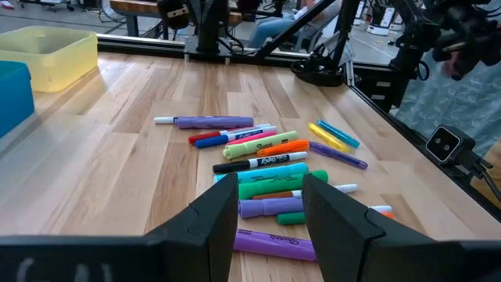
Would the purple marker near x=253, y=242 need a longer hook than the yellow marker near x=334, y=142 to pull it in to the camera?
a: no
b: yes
a
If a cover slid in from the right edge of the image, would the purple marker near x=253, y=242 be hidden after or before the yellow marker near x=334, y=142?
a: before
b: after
b
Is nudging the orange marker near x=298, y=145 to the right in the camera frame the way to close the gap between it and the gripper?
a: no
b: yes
a
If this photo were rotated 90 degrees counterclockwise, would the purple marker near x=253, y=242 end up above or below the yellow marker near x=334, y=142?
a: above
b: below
b
